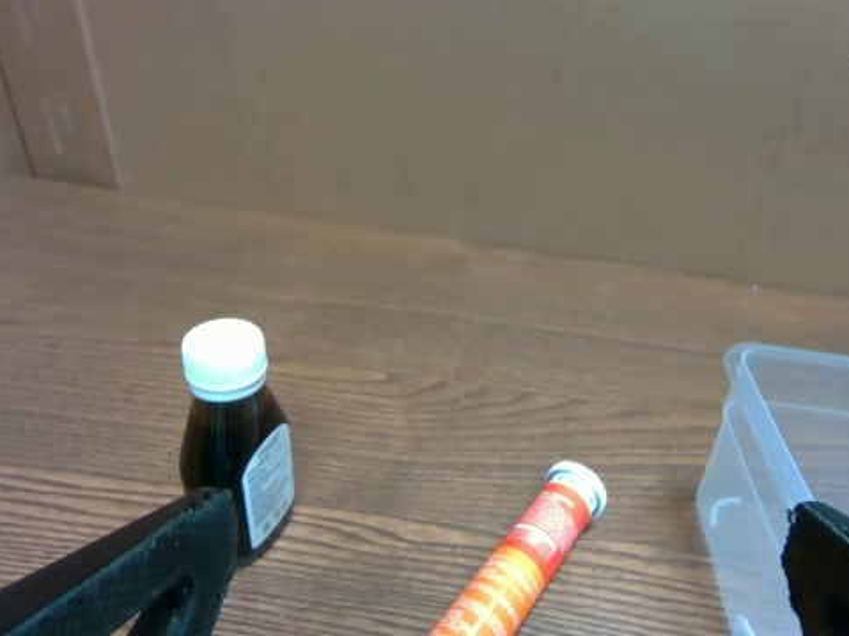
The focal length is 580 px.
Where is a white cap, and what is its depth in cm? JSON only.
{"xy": [225, 346], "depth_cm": 21.6}
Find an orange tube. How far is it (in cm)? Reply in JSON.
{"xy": [490, 610], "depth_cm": 22.6}
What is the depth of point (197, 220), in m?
0.573
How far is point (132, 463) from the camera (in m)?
0.300
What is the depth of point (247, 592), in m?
0.248
